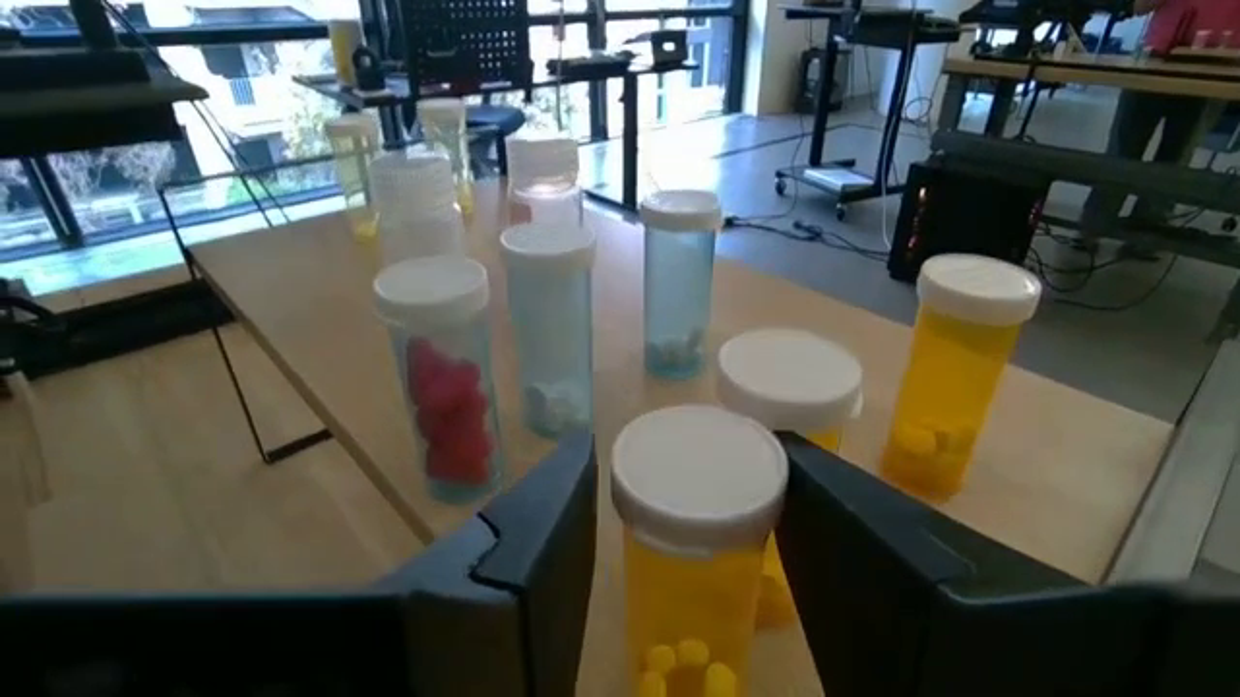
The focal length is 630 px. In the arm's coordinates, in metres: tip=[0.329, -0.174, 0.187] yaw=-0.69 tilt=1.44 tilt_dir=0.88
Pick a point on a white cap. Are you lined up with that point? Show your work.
White cap: at (700, 461)
Where the gripper would land if lowered straight down: (693, 455)
Gap right in the picture ≈ -0.001 m
Gap up in the picture ≈ -0.015 m
Picture right, in the arm's axes = (cos(yaw), sin(yaw)) = (cos(-0.69), sin(-0.69)) = (0.771, -0.637)
Picture up, in the arm's axes = (-sin(yaw), cos(yaw)) = (0.637, 0.771)
Move = gap right · picture right + gap up · picture up = -0.001 · (0.771, -0.637) + (-0.015) · (0.637, 0.771) = (-0.010, -0.011) m
Goal = tip + move = (0.329, -0.174) + (-0.010, -0.011) = (0.319, -0.185) m
Length of the move = √((-0.010)² + (-0.011)²) = 0.015 m
Lined up (within 0.02 m)? 0.015 < 0.02, so yes
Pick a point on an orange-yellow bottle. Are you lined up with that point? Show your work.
Orange-yellow bottle: at (979, 293)
Where the gripper would land if lowered straight down: (693, 455)
Gap right in the picture ≈ 0.067 m
Gap up in the picture ≈ 0.044 m
Picture right, in the arm's axes = (cos(yaw), sin(yaw)) = (cos(-0.69), sin(-0.69)) = (0.771, -0.637)
Picture up, in the arm's axes = (-sin(yaw), cos(yaw)) = (0.637, 0.771)
Move = gap right · picture right + gap up · picture up = 0.067 · (0.771, -0.637) + 0.044 · (0.637, 0.771) = (0.080, -0.009) m
Goal = tip + move = (0.329, -0.174) + (0.080, -0.009) = (0.409, -0.183) m
Length of the move = √(0.080² + (-0.009)²) = 0.081 m
Lined up (within 0.02 m)? 0.081 ≥ 0.02, so no
